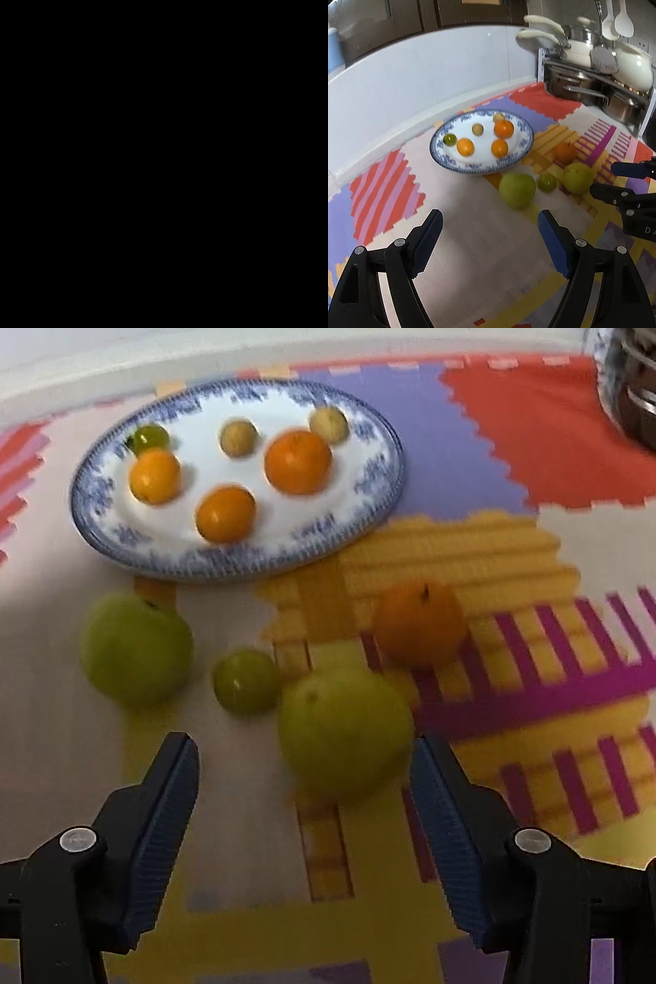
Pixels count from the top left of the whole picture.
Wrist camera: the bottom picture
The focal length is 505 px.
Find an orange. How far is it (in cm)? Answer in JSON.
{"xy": [418, 624], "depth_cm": 20.5}
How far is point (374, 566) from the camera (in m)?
0.265
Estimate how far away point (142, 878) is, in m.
0.074
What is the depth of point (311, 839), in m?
0.178
